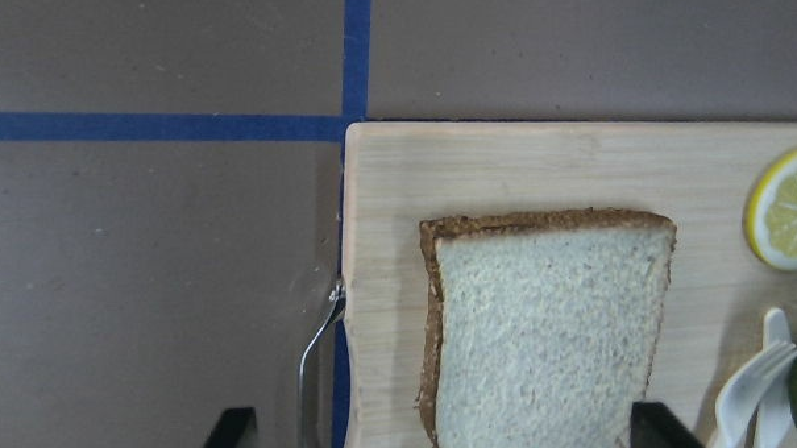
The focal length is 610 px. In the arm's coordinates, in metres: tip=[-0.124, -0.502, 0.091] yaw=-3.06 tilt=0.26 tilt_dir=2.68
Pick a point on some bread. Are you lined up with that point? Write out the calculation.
Bread: pixel (547, 298)
Spot straight below the gripper: (374, 294)
Offset right in the image ≈ 0.070 m
Offset up in the image ≈ -0.004 m
Image right, in the arm's axes = (cos(yaw), sin(yaw)) = (cos(-3.06), sin(-3.06)) = (-0.997, -0.082)
Image up, in the arm's axes = (-sin(yaw), cos(yaw)) = (0.082, -0.997)
Move = offset right * image right + offset up * image up = 0.070 * (-0.997, -0.082) + (-0.004) * (0.082, -0.997) = (-0.070, -0.002) m
New position = tip + move = (-0.124, -0.502) + (-0.070, -0.002) = (-0.194, -0.504) m
Length of the move = sqrt((-0.070)^2 + (-0.002)^2) = 0.070 m
Lined up (within 0.02 m)? 0.070 >= 0.02, so no
